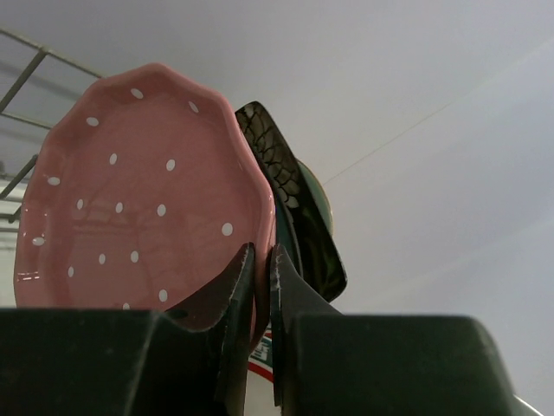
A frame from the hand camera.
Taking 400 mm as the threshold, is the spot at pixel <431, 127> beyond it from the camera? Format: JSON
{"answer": true}
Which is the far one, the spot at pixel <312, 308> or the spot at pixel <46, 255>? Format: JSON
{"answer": "spot at pixel <46, 255>"}
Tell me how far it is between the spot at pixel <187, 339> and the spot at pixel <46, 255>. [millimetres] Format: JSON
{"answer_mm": 206}
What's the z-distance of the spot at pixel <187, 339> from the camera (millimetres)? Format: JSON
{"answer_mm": 41}
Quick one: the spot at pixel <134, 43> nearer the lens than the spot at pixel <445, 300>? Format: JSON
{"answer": true}
